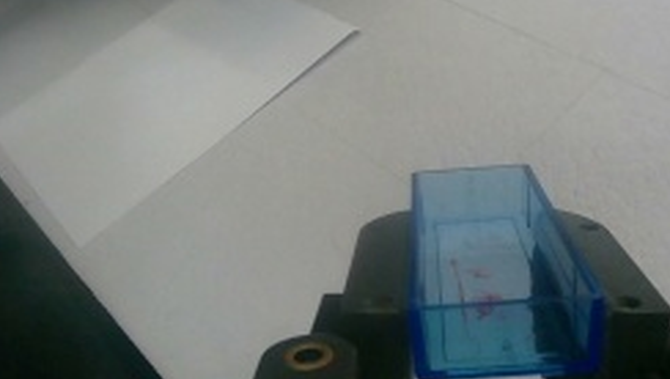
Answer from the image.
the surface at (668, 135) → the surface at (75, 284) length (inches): 9.3
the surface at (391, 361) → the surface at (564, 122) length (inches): 6.9
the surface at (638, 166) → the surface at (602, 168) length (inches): 0.5
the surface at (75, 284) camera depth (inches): 10.0
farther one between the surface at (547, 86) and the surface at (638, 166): surface at (547, 86)
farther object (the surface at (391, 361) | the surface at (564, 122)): surface at (564, 122)
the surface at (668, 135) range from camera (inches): 8.1
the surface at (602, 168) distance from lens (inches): 8.1
